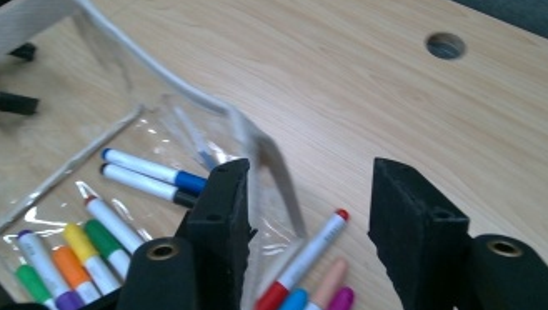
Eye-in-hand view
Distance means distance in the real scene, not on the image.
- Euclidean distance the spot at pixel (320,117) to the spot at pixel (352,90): 2 in
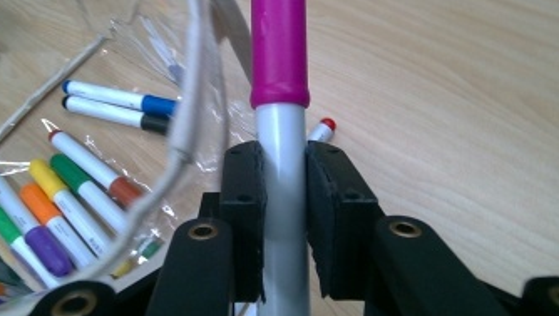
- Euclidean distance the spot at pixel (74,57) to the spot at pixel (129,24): 3 in
